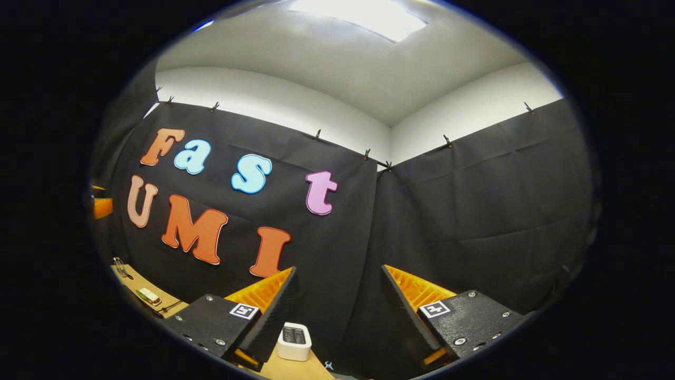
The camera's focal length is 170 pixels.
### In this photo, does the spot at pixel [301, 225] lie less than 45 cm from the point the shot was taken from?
No.

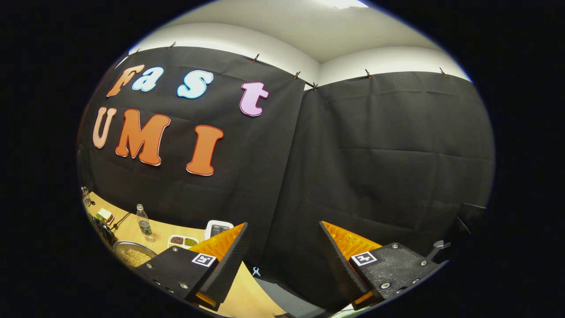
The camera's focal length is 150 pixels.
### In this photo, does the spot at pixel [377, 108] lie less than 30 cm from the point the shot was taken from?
No.

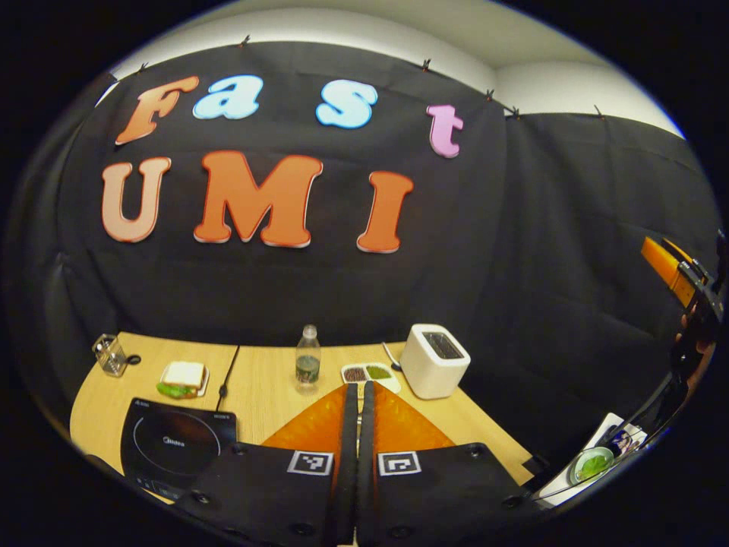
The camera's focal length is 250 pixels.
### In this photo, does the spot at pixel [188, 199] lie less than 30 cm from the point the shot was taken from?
No.

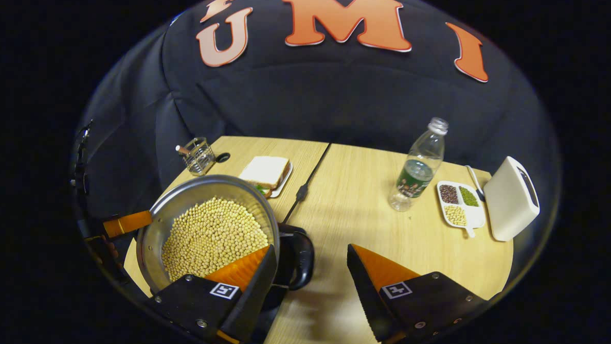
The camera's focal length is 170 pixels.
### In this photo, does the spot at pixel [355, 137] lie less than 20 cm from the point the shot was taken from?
No.

